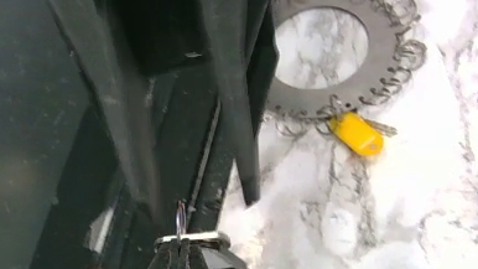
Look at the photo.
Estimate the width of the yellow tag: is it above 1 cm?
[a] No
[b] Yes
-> [b] Yes
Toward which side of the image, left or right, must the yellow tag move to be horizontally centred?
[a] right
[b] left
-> [b] left
